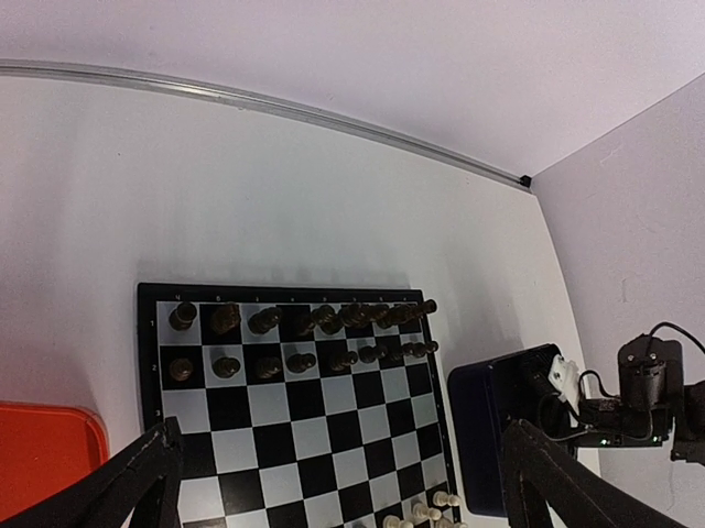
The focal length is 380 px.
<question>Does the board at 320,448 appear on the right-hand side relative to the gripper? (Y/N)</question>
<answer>N</answer>
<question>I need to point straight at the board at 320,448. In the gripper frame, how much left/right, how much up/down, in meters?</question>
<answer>left by 0.017 meters, down by 0.167 meters</answer>
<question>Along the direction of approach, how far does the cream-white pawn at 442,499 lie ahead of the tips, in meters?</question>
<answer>about 0.112 meters</answer>
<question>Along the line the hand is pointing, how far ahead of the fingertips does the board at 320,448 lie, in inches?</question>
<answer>about 4.7 inches</answer>
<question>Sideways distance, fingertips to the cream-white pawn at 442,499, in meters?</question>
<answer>right by 0.098 meters</answer>
